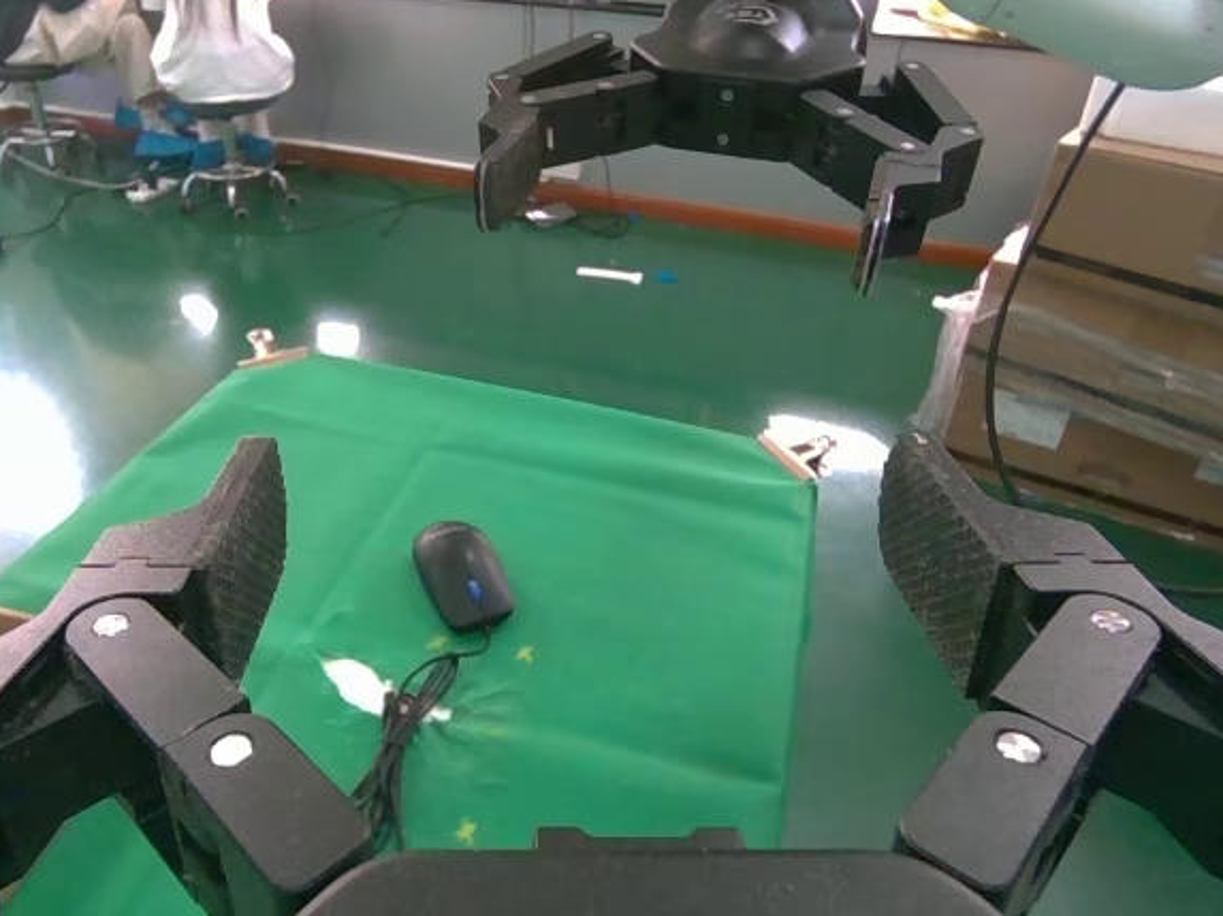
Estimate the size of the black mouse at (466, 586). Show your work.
True size ≈ 8.4 cm
Endpoints: (442, 522), (483, 630)
Size in the image = √((483 − 442)² + (630 − 522)²) = 116 px
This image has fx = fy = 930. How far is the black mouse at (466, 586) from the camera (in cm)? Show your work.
Depth = focal length × true size / size in the image = 930 × 8.4 / 116 = 67.3 cm
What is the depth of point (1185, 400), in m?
1.708
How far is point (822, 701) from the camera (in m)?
1.572
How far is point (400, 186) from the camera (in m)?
3.561
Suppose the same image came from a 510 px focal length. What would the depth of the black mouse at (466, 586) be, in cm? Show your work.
Depth = focal length × true size / size in the image = 510 × 8.4 / 116 = 36.9 cm
